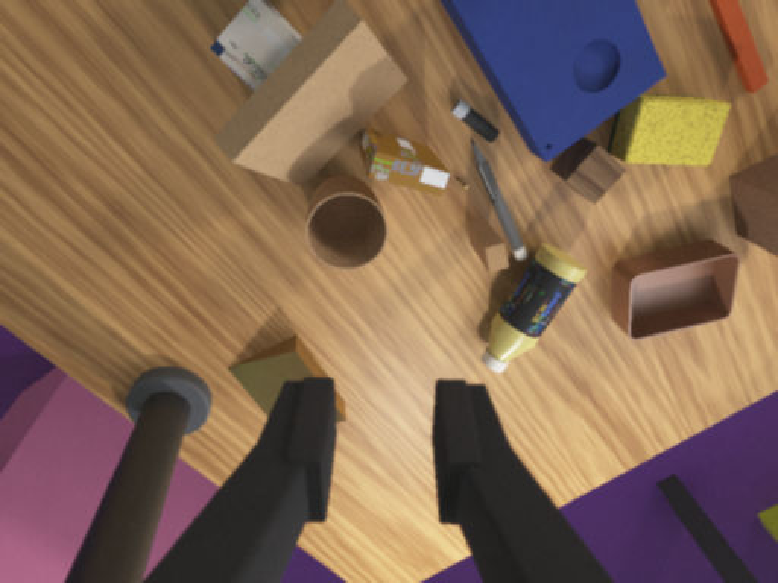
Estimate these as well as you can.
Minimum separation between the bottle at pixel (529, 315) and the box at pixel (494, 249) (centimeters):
4.9
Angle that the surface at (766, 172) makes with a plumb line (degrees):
0
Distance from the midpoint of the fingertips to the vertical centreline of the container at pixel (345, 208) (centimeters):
9.7
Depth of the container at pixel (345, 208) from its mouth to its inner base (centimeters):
7.1
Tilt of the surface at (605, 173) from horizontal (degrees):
0
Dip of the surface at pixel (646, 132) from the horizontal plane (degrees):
0
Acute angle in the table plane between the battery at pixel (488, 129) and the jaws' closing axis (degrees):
35
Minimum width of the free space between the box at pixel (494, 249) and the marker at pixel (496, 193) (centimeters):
1.3
